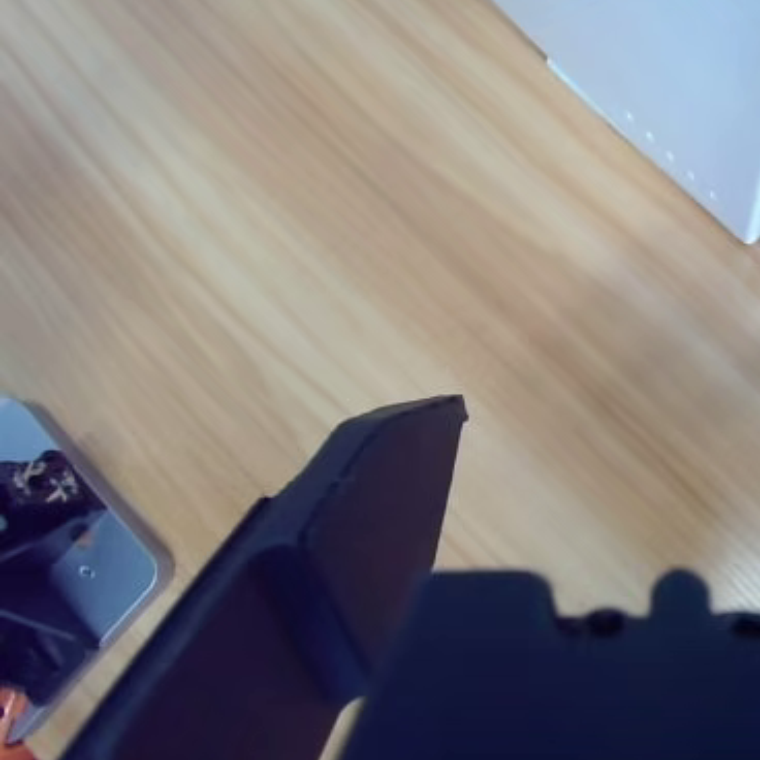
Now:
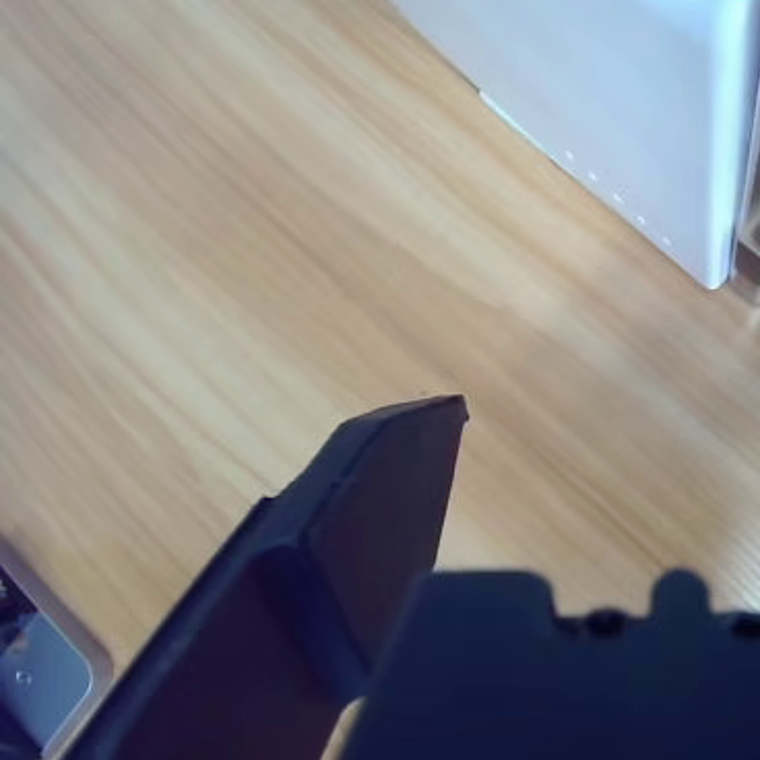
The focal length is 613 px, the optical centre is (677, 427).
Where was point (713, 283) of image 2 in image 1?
[750, 238]
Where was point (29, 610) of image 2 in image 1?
[99, 507]
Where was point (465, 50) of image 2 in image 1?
[544, 19]
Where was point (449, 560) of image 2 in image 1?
[499, 478]
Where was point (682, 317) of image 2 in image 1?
[720, 269]
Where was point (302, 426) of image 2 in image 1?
[370, 352]
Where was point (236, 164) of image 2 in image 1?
[319, 113]
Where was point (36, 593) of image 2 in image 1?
[104, 494]
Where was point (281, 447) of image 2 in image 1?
[349, 369]
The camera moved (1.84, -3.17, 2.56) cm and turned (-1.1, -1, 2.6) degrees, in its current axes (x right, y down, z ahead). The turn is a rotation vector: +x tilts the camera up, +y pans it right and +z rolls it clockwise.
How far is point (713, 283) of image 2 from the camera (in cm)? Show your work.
Match in image 1: (750, 238)
Lens distortion: small
Without the rotation = (750, 238) rotated by (1.1, 1, -2.6) degrees = (752, 221)
Shift in y = 221 - 283 = -62 px
Pixels from centre = 221 - 427 = -206 px
Depth = (focal length * move down - pixels from centre * move ahead) / shift = (613 * (-3.17) - (-206) * 2.56) / (-62) = (-1943.21 - (-527.36)) / (-62) = -1415.85 / (-62) = 22.8 cm
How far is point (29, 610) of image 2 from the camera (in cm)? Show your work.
Match in image 1: (99, 507)
Lens distortion: too large to triangulate
Depth ≈ 23.3 cm
